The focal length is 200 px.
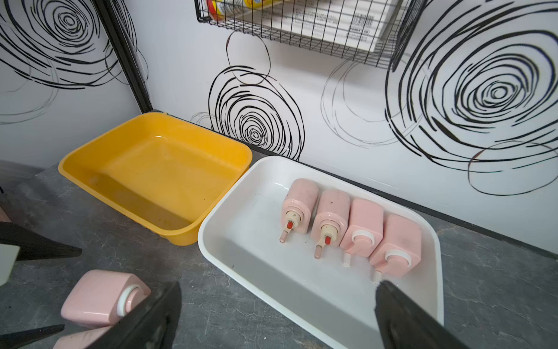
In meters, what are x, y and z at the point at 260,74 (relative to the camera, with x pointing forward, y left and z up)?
(0.500, 0.046, 0.229)

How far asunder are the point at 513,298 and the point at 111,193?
2.604 feet

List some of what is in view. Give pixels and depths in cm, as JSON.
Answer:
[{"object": "empty yellow plastic tray", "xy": [88, 171], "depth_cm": 45.5}, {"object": "white plastic storage tray", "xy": [210, 246], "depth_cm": 33.2}]

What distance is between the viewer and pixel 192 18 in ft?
1.62

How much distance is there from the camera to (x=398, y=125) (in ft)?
1.40

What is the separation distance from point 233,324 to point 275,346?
0.07 meters

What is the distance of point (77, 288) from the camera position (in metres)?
0.26

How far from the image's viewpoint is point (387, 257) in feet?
1.05

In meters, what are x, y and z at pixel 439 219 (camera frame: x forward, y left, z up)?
(0.447, -0.353, -0.092)

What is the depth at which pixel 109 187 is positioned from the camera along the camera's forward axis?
0.46m

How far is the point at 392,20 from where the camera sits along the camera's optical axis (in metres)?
0.23

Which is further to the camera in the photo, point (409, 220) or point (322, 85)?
point (322, 85)

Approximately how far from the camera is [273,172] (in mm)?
463

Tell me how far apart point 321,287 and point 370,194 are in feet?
0.59

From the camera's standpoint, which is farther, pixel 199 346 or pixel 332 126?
pixel 332 126

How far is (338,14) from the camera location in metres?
0.24

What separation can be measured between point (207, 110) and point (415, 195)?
62.0cm

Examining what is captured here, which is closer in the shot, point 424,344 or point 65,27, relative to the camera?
point 424,344
